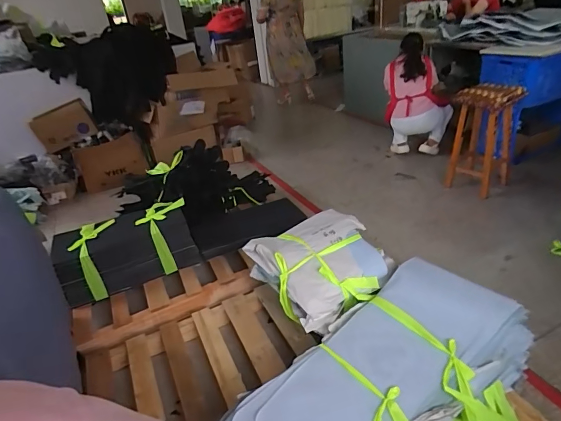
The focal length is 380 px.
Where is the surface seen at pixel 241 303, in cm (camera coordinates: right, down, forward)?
(-16.2, 39.0, 161.0)

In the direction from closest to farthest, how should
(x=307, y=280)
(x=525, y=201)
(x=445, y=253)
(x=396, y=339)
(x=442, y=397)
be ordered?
(x=442, y=397)
(x=396, y=339)
(x=307, y=280)
(x=445, y=253)
(x=525, y=201)

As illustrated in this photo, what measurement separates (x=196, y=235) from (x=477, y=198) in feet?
5.26

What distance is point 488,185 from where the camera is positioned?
224.7cm

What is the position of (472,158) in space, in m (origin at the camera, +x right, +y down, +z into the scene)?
(1.216, -0.332, 2.435)

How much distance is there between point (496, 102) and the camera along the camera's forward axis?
2.04 metres

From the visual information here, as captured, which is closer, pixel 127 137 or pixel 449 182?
pixel 449 182

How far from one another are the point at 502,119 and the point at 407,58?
28.53 inches

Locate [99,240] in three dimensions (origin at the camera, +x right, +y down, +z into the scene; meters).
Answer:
(-0.801, 0.134, 1.704)

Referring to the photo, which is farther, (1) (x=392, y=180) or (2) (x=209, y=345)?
(1) (x=392, y=180)

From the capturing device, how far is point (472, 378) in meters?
1.04

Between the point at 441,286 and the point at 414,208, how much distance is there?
91.1 centimetres

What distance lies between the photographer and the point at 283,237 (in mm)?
1528

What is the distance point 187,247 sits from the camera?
5.935 feet

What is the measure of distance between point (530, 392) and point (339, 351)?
64.5 centimetres

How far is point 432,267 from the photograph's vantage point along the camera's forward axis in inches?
52.98

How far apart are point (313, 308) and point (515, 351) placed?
60.2cm

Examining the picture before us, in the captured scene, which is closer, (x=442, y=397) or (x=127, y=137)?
(x=442, y=397)

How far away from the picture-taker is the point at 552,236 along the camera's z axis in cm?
186.2

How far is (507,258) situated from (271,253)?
1161 millimetres

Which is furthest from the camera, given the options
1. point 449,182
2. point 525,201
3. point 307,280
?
point 449,182

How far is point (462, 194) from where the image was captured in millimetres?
2312

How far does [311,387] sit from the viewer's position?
42.01 inches
